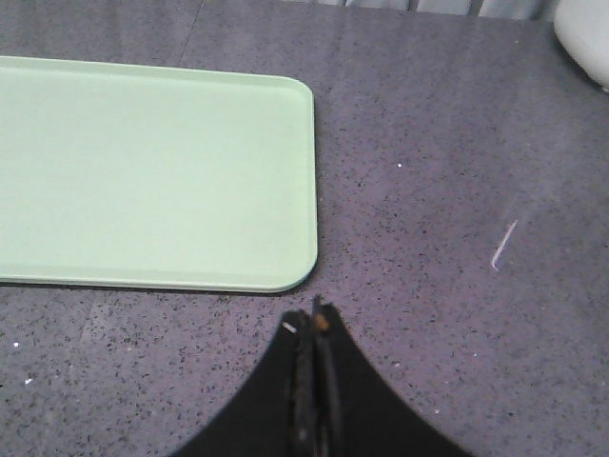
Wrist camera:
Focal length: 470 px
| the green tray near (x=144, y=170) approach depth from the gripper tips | 11 inches |
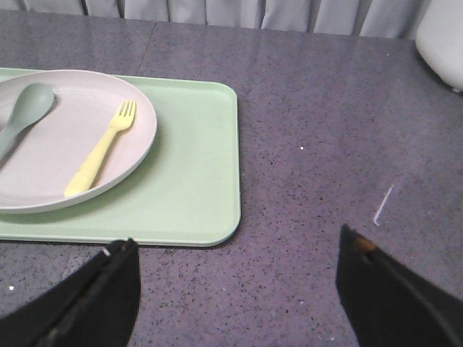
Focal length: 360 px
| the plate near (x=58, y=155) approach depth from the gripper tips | 11 inches |
